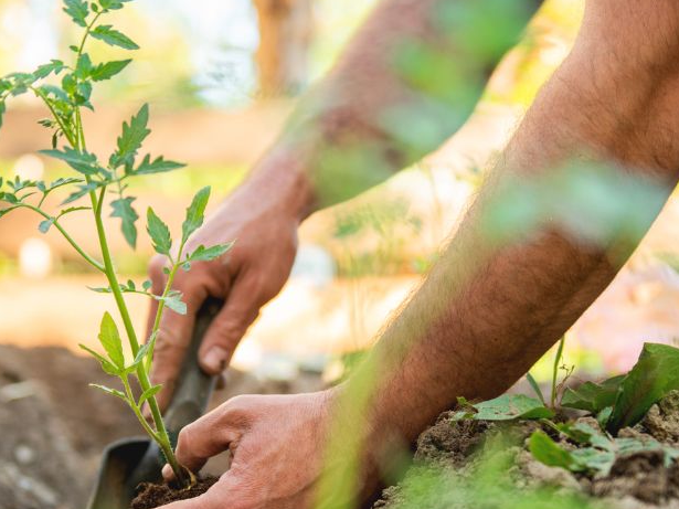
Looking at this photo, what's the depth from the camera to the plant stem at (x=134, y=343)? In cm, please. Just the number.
90.6
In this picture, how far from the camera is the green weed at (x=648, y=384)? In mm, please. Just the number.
906
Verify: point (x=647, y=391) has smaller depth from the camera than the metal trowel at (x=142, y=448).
Yes.
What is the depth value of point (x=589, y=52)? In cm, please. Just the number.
90.4
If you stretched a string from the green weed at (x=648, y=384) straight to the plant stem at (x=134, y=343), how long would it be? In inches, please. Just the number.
11.3
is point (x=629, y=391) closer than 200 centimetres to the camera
Yes.
